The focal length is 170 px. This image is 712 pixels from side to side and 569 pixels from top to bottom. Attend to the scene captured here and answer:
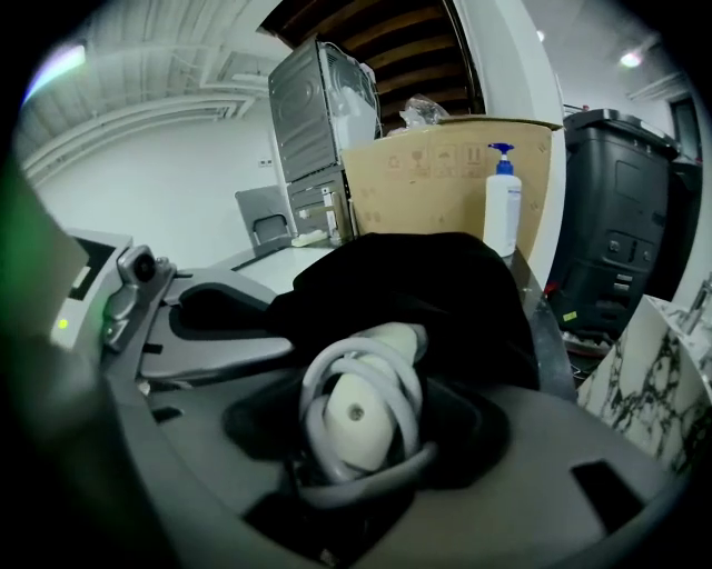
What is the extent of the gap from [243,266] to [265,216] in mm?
1998

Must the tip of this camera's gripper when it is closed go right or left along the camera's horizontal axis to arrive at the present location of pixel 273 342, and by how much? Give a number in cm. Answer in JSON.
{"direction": "left", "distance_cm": 4.7}

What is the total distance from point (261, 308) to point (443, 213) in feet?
1.388

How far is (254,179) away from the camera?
1.926m

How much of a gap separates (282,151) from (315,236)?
805mm

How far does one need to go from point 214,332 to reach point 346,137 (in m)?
0.963

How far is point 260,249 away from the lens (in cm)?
68.4

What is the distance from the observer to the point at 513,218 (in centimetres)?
22.2

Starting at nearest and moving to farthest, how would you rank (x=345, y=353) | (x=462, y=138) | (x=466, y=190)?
(x=345, y=353) < (x=462, y=138) < (x=466, y=190)

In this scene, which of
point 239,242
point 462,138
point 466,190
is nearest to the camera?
point 462,138

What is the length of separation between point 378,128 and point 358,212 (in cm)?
83.5

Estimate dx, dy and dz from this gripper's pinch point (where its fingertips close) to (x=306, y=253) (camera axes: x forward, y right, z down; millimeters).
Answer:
(385, -159, -141)

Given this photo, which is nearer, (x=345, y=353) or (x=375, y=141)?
(x=345, y=353)

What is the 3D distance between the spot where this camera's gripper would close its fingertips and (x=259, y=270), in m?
0.443

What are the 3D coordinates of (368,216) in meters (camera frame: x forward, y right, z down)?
(0.506, 0.023, -0.210)

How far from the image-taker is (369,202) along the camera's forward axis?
0.475 metres

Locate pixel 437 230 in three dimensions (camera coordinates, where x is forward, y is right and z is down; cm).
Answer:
(40.9, 20.0, -13.7)

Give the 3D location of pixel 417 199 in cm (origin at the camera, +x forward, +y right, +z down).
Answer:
(38.8, 14.2, -21.1)

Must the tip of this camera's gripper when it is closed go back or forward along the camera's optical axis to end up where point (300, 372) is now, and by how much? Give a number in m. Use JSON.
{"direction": "back", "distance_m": 0.030}

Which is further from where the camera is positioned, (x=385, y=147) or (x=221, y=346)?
(x=385, y=147)

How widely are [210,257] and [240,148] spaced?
154.6 centimetres

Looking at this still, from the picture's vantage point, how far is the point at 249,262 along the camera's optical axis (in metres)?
0.536

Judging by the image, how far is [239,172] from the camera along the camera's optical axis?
5.709ft

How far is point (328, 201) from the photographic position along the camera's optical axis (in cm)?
49.1

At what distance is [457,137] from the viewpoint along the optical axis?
249mm

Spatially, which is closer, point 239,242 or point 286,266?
point 286,266

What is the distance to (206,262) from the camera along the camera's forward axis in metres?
1.638
